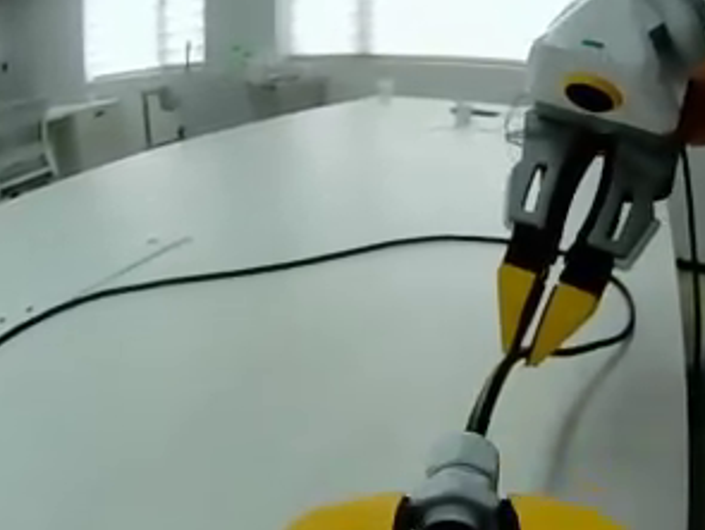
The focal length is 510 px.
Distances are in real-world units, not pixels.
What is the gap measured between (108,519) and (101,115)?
12.496 feet

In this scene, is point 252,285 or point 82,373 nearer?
point 82,373

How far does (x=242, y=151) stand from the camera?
1.157 m

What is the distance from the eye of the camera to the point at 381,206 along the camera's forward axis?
28.75 inches

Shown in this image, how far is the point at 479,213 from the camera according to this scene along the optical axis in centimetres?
68.6

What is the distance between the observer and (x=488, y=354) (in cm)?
37.8

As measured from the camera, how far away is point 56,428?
1.022ft

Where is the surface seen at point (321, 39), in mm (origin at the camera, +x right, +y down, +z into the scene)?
(-238, -1389, 2930)

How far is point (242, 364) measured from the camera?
15.16 inches

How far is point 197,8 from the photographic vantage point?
343.8cm

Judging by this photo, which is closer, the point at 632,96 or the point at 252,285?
the point at 632,96

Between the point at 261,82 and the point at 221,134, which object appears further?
the point at 261,82

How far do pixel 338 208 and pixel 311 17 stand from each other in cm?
264.0

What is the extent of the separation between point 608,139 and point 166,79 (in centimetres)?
424.3

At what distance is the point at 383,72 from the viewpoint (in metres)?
2.730

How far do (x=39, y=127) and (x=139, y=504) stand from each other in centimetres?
351.6

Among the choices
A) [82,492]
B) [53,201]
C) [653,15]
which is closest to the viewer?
[653,15]

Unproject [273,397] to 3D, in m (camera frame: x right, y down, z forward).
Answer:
(-0.057, 0.092, 0.345)

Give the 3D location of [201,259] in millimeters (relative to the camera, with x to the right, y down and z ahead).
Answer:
(-177, -7, 575)

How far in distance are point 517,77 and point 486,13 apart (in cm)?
39.4

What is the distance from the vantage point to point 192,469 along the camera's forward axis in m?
0.283

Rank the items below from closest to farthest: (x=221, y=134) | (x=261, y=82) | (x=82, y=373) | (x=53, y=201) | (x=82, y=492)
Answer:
(x=82, y=492) < (x=82, y=373) < (x=53, y=201) < (x=221, y=134) < (x=261, y=82)

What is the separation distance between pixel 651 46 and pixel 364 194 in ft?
2.037
